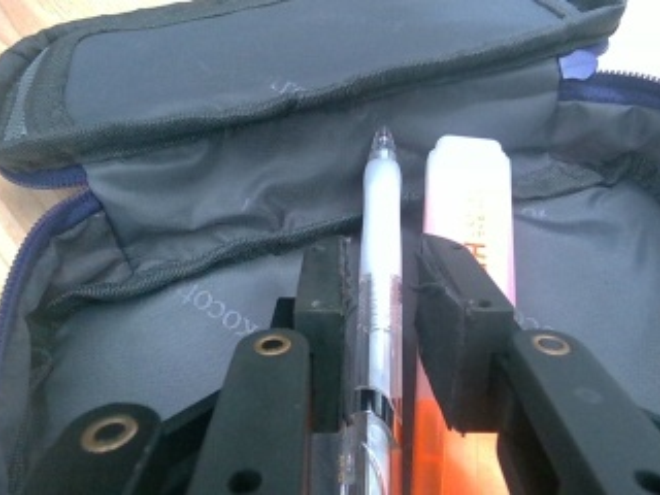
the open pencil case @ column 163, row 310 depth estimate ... 13.0 centimeters
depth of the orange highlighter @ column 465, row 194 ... 12.8 centimeters
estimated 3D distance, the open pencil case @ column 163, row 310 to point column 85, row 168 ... 4.6 centimeters
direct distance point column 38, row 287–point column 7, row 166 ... 4.2 centimeters
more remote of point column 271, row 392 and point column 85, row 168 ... point column 85, row 168
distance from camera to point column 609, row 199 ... 15.3 centimeters
